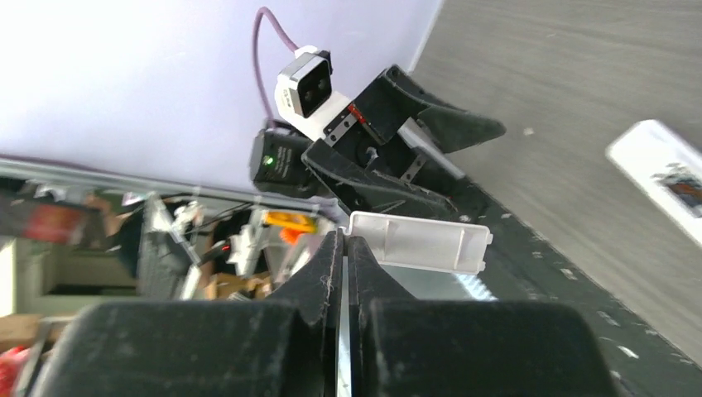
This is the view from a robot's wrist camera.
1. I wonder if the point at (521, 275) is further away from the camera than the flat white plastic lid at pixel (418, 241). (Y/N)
Y.
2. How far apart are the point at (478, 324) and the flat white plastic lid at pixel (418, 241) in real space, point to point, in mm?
113 millimeters.
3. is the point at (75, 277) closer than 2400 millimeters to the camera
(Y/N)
N.
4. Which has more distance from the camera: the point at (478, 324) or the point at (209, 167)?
The point at (209, 167).
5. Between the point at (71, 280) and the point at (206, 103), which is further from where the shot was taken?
The point at (71, 280).
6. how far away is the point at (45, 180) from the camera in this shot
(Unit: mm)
640 millimeters.
